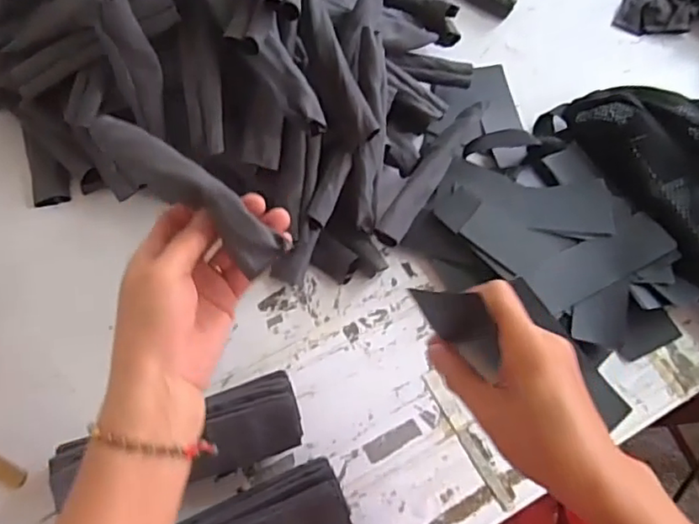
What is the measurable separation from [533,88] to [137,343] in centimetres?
53.8

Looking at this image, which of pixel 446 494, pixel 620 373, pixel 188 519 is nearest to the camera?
pixel 188 519

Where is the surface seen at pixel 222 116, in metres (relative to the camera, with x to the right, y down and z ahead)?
(-0.117, -0.133, 0.531)

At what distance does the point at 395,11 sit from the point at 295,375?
415mm

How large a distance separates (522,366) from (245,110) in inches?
13.37

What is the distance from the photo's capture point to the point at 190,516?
475mm

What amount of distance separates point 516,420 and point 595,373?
238mm

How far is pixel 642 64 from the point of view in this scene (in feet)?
2.300

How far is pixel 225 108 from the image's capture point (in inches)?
21.25

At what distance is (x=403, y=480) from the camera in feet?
1.680

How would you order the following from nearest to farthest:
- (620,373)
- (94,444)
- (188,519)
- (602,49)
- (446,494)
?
(94,444) < (188,519) < (446,494) < (620,373) < (602,49)

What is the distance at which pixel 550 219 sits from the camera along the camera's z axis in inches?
23.08

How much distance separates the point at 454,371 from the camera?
38.9 cm

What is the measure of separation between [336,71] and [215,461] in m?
0.353

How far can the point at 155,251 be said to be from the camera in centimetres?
38.5

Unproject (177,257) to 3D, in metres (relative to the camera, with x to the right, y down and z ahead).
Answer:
(-0.108, -0.003, 0.370)

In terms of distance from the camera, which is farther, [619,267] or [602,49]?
[602,49]

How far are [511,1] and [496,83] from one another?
11.4cm

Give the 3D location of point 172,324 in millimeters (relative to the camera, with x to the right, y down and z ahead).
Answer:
(-108, 37, 360)

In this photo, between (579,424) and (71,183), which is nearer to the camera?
(579,424)

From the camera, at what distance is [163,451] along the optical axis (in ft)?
1.126

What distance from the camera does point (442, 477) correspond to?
1.689ft
